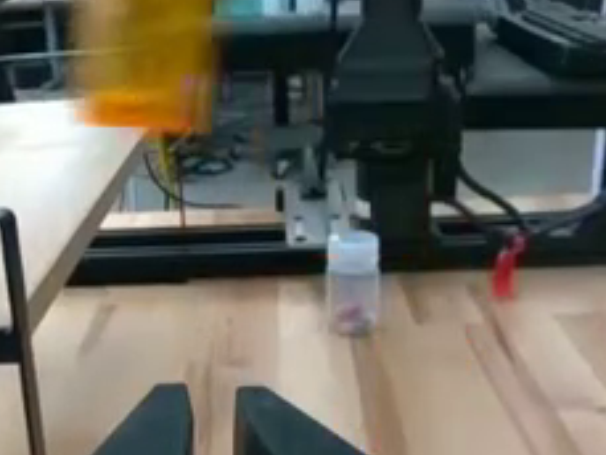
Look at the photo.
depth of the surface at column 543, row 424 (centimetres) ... 46
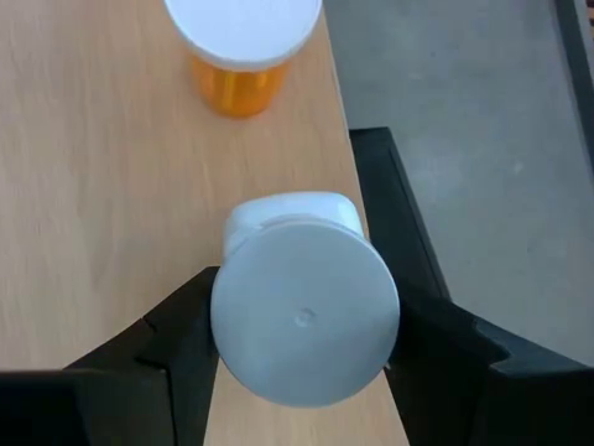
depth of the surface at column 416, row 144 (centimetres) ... 127
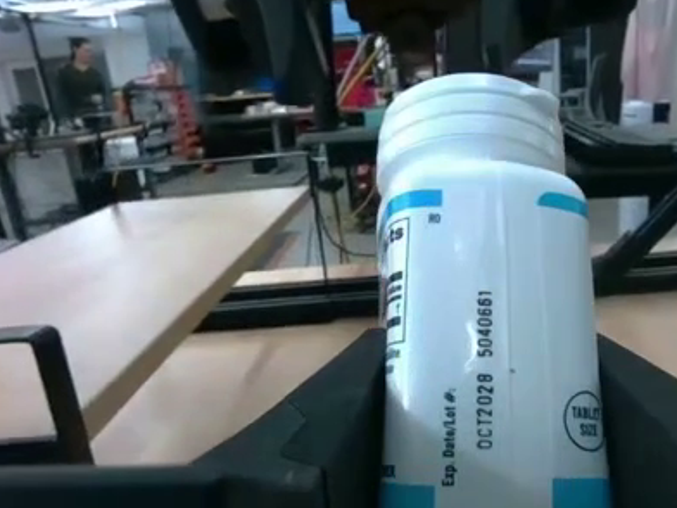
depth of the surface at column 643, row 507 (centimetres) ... 7
